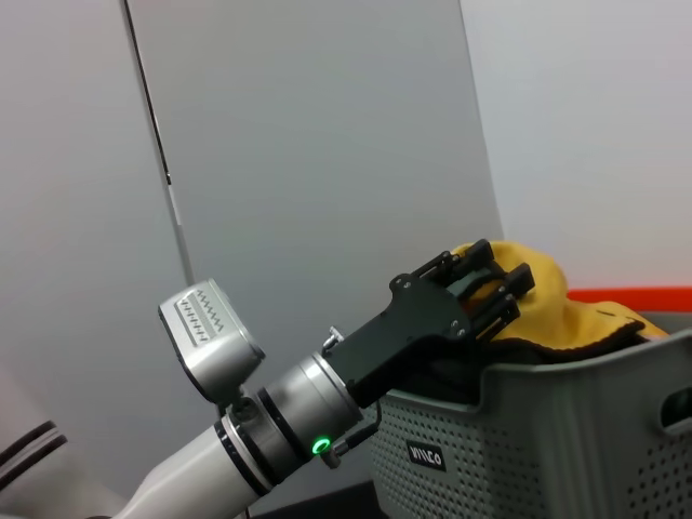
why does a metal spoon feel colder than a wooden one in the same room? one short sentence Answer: Metal conducts heat away from your hand faster than wood does.
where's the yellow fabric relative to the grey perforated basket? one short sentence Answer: The yellow fabric is in the top of the grey basket, bulging above its rim.
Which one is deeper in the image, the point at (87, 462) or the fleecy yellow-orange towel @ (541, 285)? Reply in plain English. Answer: The point at (87, 462) is the farther one.
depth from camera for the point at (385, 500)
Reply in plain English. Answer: 667 millimetres, roughly.
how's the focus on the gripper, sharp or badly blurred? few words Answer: Fairly sharp, no bad blur
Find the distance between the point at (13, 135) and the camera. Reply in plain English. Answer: 707 millimetres from the camera.
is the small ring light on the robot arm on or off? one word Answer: On
